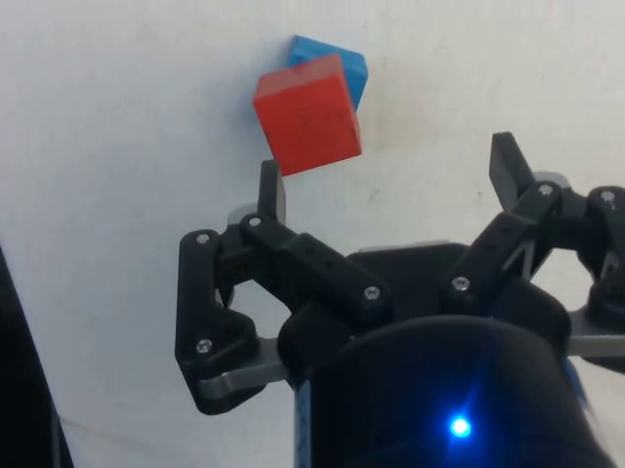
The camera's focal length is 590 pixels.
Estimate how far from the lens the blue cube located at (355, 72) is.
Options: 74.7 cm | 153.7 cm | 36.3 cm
36.3 cm
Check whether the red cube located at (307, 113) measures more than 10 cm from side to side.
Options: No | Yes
No
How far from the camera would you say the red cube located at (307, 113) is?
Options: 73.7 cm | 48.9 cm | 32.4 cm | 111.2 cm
32.4 cm
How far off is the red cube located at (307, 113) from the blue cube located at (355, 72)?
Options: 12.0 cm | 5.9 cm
5.9 cm
